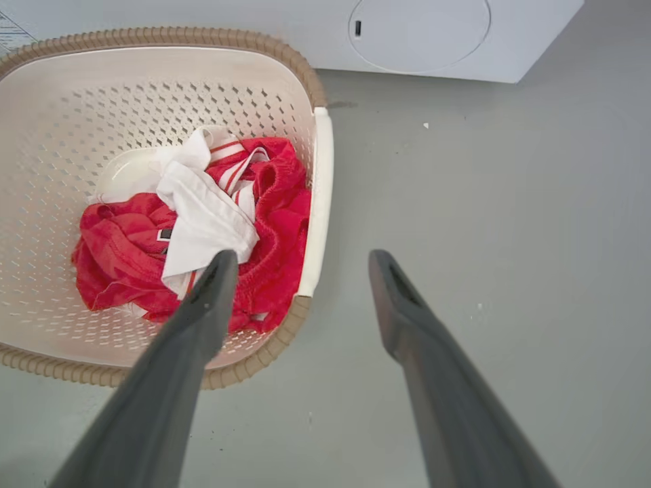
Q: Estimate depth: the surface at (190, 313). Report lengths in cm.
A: 8
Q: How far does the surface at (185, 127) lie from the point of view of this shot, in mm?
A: 347
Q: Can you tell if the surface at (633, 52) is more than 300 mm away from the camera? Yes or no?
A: Yes
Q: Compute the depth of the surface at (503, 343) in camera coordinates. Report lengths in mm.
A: 338
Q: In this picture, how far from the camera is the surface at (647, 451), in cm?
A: 32
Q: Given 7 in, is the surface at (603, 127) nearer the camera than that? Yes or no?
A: No
